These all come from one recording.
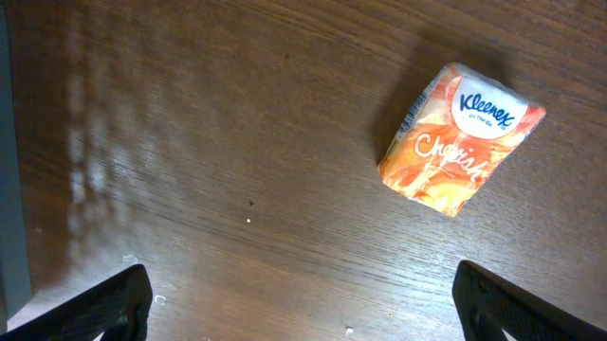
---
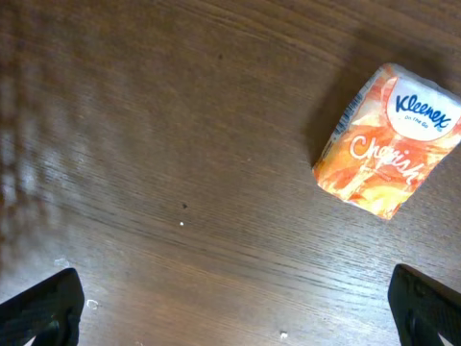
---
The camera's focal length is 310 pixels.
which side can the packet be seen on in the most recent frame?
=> right
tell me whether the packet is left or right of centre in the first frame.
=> right
